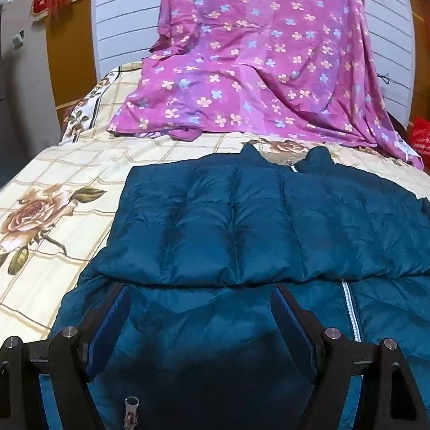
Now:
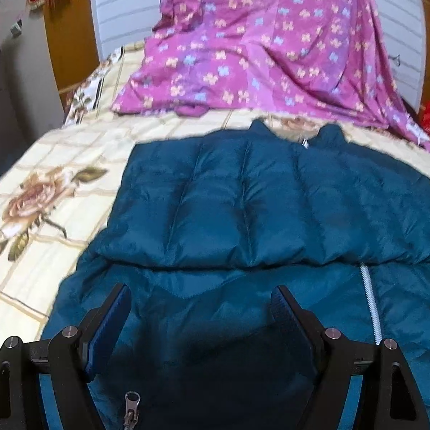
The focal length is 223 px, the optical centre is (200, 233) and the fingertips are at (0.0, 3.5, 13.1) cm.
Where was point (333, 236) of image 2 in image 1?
[315, 256]
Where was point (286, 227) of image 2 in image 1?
[271, 249]
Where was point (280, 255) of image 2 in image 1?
[265, 274]
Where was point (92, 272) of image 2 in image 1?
[93, 289]
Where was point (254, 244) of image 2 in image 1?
[241, 265]
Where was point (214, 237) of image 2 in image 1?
[205, 258]
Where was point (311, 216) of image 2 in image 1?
[295, 239]
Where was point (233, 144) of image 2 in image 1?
[224, 171]
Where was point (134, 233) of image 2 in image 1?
[133, 253]
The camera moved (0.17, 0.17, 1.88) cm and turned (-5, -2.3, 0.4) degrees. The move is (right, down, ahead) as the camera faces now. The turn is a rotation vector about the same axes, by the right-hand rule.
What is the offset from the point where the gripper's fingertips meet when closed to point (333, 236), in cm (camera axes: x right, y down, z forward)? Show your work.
In image 1: (315, 256)
Lens distortion: too large to triangulate
Depth by eye ≈ 15.5 cm
Right of the camera ≈ 10.7 cm
Down from the camera ≈ 0.2 cm
Offset = (right, down, depth) - fingertips = (10.7, 0.2, 15.5) - (0.0, 3.5, 13.1) = (10.7, -3.3, 2.4) cm
If I closed now, would that point be between the fingertips? no
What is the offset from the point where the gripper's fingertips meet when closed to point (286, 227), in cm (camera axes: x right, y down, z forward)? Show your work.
In image 1: (271, 249)
Lens distortion: small
Without the rotation = (271, 249) rotated by (5, 2.3, -0.4) degrees = (281, 229)
Parallax in x = 281 - 286 = -5 px, too small to triangulate
Depth by eye ≈ 16.5 cm
Right of the camera ≈ 6.7 cm
Down from the camera ≈ -0.4 cm
Offset = (right, down, depth) - fingertips = (6.7, -0.4, 16.5) - (0.0, 3.5, 13.1) = (6.7, -3.9, 3.4) cm
If I closed now, would that point be between the fingertips? no
